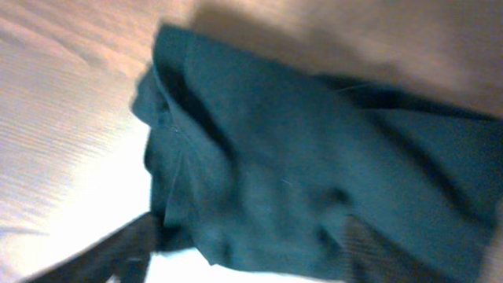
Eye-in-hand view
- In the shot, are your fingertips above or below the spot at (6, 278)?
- above
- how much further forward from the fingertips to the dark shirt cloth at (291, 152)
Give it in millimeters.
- ~129 millimeters
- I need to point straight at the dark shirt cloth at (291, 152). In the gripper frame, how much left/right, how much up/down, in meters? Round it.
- right 0.04 meters, down 0.03 meters
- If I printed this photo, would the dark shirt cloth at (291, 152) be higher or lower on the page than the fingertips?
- higher
